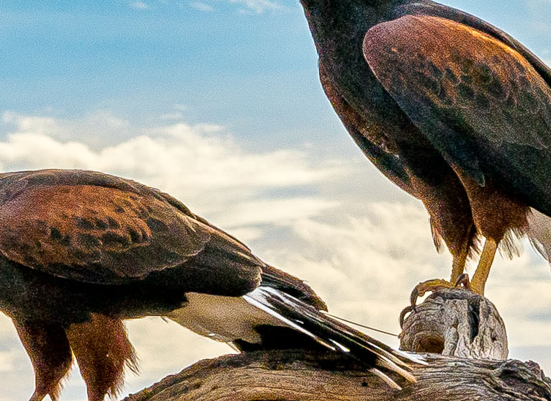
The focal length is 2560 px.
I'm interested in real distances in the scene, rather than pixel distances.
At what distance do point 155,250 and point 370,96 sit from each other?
249 cm

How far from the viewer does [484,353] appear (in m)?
10.9

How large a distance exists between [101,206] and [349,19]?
255cm

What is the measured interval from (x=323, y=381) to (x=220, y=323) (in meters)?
0.46

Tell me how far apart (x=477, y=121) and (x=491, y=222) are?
0.49m

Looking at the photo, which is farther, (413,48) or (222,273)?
(413,48)

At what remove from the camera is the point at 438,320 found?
37.2ft

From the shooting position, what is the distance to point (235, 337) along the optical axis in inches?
397

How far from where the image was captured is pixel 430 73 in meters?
10.7

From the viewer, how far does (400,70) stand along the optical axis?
10.7 metres

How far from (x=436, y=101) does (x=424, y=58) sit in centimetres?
19

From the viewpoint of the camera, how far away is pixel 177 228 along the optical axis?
9.19 metres

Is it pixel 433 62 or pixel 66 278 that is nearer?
pixel 66 278

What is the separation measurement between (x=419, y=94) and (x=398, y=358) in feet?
4.47

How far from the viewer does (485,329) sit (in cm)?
1110

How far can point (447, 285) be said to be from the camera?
37.6 feet

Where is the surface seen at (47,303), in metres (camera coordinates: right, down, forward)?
(-0.81, 0.36, 9.04)

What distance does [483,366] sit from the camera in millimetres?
10099

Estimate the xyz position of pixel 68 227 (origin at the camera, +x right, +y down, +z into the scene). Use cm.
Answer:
(-72, 10, 889)

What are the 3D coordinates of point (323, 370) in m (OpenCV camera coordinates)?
(0.19, 0.66, 9.90)
